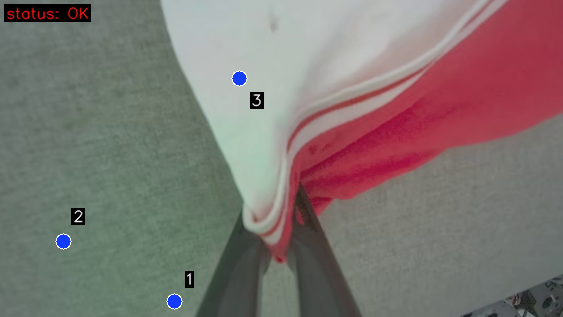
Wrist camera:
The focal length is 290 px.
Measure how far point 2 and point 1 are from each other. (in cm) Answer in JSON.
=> {"value_cm": 4.3}
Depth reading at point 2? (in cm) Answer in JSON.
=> {"value_cm": 8.9}
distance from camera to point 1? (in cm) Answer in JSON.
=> {"value_cm": 10.6}
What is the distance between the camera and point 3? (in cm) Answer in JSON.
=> {"value_cm": 7.8}
